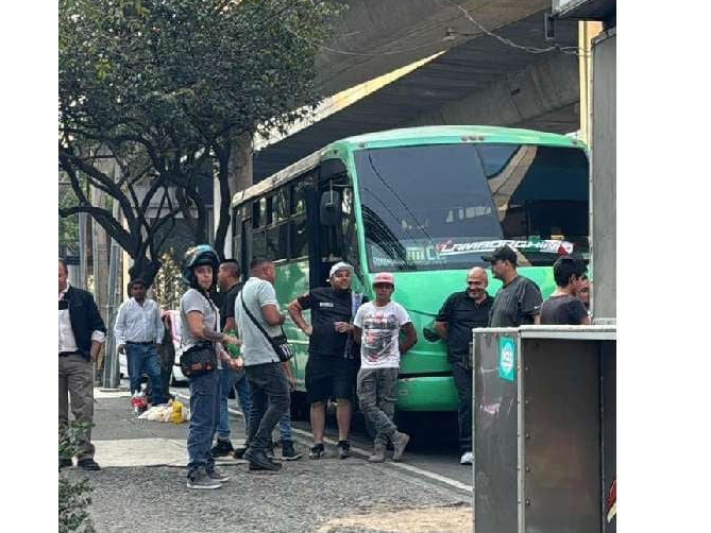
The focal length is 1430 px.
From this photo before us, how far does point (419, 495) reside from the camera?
9.79 meters

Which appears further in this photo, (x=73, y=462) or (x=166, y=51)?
(x=166, y=51)

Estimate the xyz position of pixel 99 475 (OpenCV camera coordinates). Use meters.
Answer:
(-2.02, 1.65, 11.33)

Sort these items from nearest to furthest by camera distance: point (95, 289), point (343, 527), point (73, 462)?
point (343, 527) < point (73, 462) < point (95, 289)

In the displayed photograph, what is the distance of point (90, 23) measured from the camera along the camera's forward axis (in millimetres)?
20702

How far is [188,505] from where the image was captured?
9.60 meters

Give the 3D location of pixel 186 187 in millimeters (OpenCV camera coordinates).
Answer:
(-2674, -1253, 22660)

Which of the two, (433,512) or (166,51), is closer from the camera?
(433,512)

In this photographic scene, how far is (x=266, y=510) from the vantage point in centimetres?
931

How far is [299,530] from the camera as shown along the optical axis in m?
8.48

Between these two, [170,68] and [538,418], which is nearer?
[538,418]

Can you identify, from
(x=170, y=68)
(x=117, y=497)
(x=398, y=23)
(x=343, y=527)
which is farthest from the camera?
(x=398, y=23)

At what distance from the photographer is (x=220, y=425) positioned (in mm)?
12741

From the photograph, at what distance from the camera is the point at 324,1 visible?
904 inches

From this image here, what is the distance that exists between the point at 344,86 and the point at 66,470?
748 inches

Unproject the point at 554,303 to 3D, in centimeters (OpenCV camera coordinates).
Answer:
(112, 21, 809)

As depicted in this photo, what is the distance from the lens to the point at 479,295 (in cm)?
1218

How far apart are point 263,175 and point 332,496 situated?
128 feet

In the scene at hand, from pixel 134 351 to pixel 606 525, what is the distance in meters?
13.2

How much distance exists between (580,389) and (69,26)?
16116 mm

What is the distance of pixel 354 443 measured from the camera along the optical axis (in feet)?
46.0

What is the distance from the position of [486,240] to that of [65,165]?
12.2 metres

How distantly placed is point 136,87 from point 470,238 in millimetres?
8439
